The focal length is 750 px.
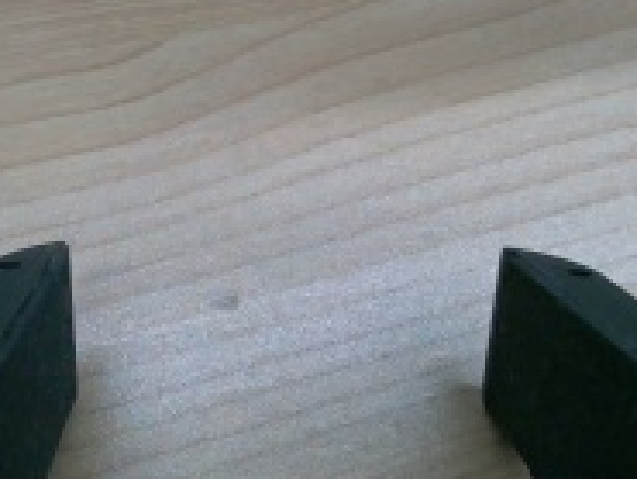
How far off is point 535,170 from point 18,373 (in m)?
0.10

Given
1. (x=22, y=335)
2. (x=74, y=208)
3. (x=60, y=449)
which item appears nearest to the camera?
(x=22, y=335)

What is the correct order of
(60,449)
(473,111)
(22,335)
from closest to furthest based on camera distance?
(22,335)
(60,449)
(473,111)

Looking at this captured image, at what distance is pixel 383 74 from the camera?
142 millimetres

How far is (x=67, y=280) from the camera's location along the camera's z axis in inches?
3.49

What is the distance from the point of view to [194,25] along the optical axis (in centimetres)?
14.3

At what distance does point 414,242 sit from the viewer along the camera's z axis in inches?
4.87

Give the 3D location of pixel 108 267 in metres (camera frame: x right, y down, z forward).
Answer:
(-0.033, 0.004, 0.114)

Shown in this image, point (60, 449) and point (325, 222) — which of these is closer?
point (60, 449)

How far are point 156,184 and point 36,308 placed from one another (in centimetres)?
5.0

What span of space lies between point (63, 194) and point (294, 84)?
4.7cm

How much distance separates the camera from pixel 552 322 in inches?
3.30

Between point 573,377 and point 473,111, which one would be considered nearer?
point 573,377

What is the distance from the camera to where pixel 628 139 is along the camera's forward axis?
0.461 feet

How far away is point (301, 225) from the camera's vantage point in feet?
0.40

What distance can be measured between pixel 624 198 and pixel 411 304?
44 mm

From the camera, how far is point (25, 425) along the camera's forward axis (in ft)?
0.23

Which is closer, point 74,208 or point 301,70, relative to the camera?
point 74,208

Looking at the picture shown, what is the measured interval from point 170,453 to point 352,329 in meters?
0.03

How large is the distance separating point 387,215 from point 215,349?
3.7 centimetres

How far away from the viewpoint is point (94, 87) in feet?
0.43

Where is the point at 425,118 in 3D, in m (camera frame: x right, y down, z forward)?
(0.018, -0.021, 0.138)

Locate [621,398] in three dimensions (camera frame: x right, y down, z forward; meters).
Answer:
(0.028, 0.015, 0.073)
